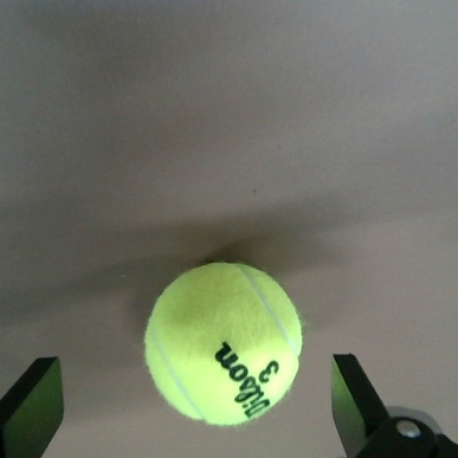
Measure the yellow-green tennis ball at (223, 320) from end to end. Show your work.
Actual size ~ 6.6 cm
Edges: (223, 263), (223, 425)
Size in the image = 425 - 263 = 162 px
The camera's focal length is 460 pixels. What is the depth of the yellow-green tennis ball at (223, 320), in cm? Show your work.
Distance = focal length * actual size / size in the image = 460 * 6.6 / 162 = 18.7 cm
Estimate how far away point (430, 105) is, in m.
0.193
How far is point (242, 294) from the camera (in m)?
0.188
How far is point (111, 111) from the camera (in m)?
0.186
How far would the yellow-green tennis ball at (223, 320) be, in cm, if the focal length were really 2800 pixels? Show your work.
Distance = focal length * actual size / size in the image = 2800 * 6.6 / 162 = 114.1 cm
